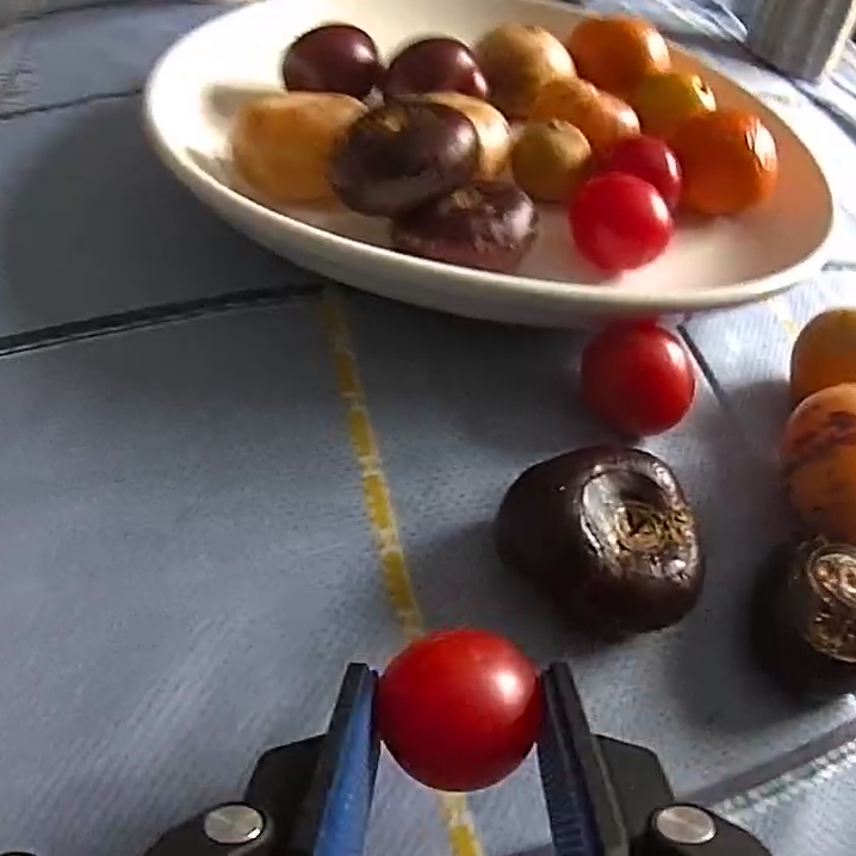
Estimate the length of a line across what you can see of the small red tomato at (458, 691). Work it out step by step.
Physical size: about 2.7 cm
Edges: (456, 628), (462, 793)
Size in pixels = sqrt((462 - 456)^2 + (793 - 628)^2) = 165 px
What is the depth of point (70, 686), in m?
0.137
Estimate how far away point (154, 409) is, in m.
0.178
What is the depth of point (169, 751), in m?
0.134
